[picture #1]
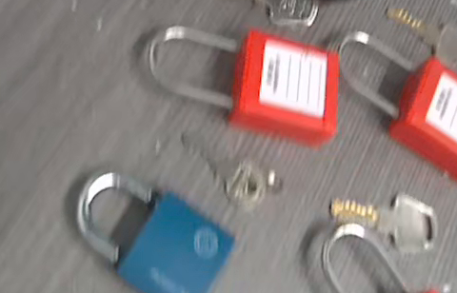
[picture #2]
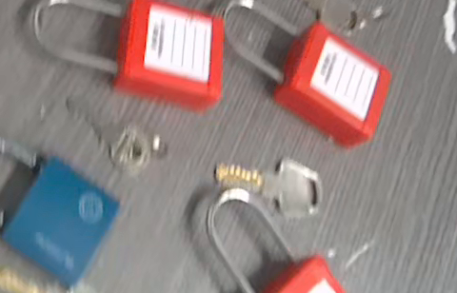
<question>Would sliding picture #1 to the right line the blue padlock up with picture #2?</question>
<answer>no</answer>
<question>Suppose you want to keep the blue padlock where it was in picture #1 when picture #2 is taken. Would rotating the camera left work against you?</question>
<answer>no</answer>
